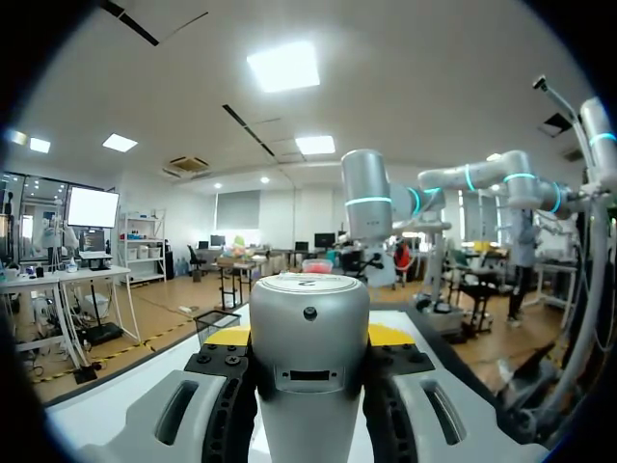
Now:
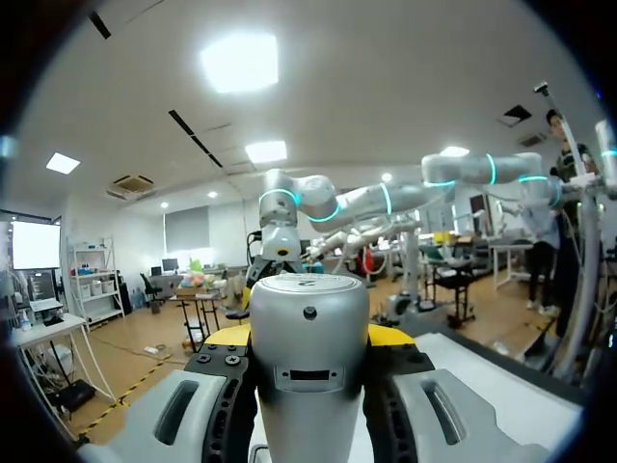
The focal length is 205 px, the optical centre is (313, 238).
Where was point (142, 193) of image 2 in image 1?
[196, 173]
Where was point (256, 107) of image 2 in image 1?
[303, 105]
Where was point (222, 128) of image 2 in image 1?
[272, 122]
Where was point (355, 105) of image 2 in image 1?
[395, 106]
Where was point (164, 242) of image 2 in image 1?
[214, 219]
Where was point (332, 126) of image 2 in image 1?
[375, 125]
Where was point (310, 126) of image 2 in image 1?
[355, 124]
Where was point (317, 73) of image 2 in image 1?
[355, 76]
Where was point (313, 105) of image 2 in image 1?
[355, 105]
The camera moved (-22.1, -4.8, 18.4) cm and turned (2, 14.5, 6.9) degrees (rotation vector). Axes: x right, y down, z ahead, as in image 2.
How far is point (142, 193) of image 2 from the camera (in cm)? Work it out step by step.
Same point in image 1: (196, 173)
Lens distortion: too large to triangulate
Depth ~ 314.7 cm
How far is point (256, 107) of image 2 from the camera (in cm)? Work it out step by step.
Same point in image 1: (303, 105)
Lens distortion: too large to triangulate
Depth ~ 185.8 cm
